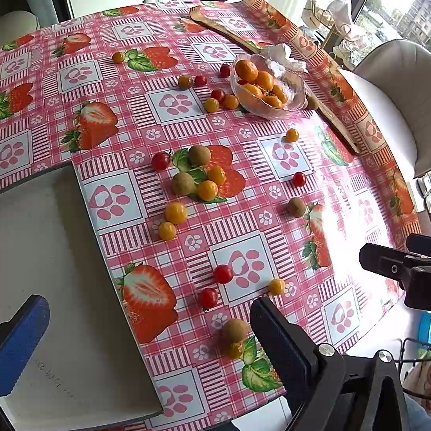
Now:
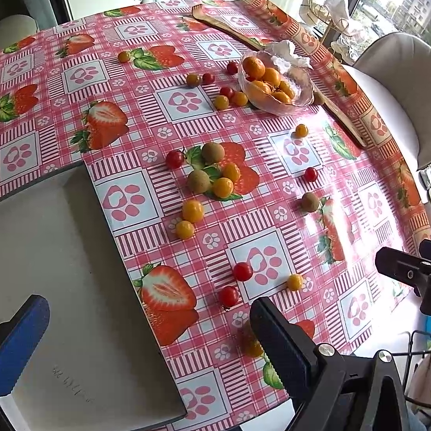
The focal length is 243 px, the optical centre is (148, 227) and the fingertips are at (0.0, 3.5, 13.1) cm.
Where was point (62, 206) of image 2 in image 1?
[50, 204]
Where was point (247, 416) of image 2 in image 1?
[224, 417]
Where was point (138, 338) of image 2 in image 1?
[118, 336]
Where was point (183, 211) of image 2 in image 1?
[166, 212]
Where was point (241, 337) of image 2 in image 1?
[219, 339]
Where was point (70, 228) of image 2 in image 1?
[57, 226]
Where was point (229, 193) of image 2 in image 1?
[213, 196]
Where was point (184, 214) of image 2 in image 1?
[167, 216]
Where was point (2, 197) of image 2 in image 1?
out of view
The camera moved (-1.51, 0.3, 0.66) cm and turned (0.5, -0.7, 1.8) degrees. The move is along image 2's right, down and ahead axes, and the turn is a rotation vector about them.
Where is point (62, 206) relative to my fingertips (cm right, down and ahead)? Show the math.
Same point in image 1: (50, 204)
Lens distortion: small
Corrected for the turn = (50, 204) rotated by (-0.5, 0.7, -1.8) degrees = (53, 209)
Parallax in x = 53 - 62 = -9 px, too small to triangulate
Estimated depth ≈ 27.3 cm
Right of the camera ≈ -10.1 cm
Down from the camera ≈ -2.5 cm
Offset = (right, down, depth) - fingertips = (-10.1, -2.5, 27.3) - (0.0, 3.5, 13.1) = (-10.1, -6.0, 14.2) cm
Is that point where the fingertips would close? no
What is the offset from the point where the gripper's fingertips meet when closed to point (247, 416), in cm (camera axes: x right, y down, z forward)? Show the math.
Same point in image 1: (224, 417)
Lens distortion: too large to triangulate
Estimated depth ≈ 19.8 cm
Right of the camera ≈ 11.4 cm
Down from the camera ≈ 21.8 cm
Offset = (right, down, depth) - fingertips = (11.4, 21.8, 19.8) - (0.0, 3.5, 13.1) = (11.4, 18.3, 6.7) cm
Is that point where the fingertips would close? no
